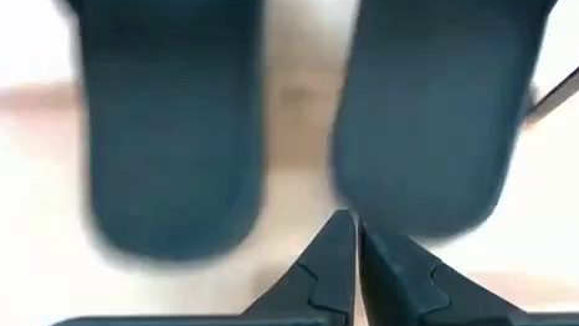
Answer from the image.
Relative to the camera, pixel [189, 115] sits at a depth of 17.5 cm.
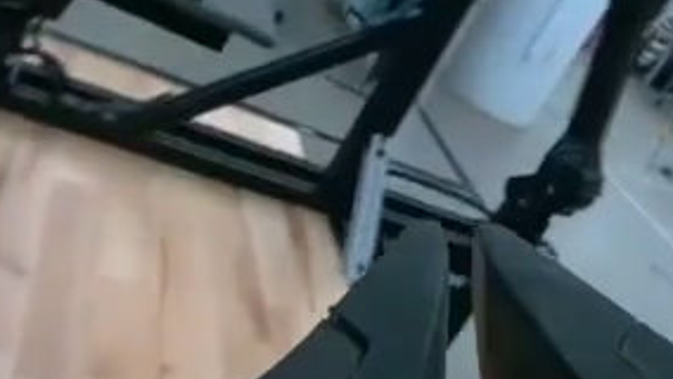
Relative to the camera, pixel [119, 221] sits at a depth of 64.1 cm.
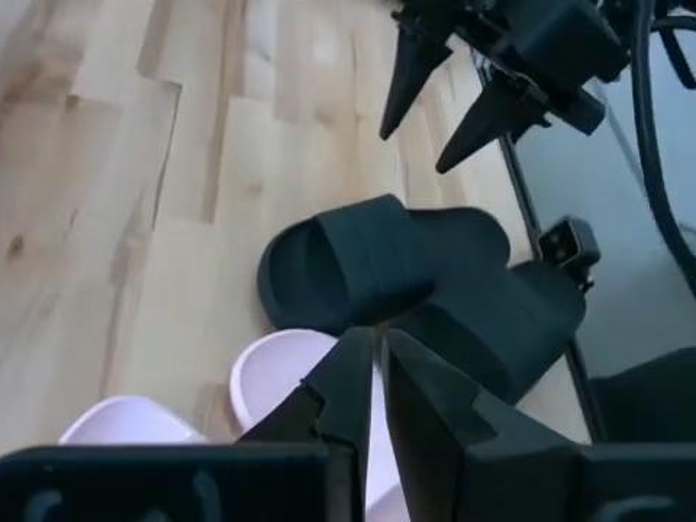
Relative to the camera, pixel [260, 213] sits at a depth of 39.6 cm.
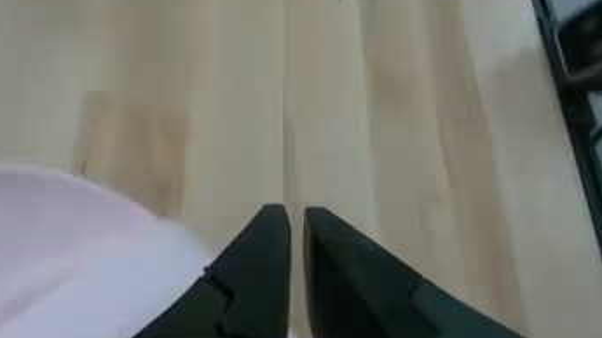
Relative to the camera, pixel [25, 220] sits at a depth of 16.8 cm.
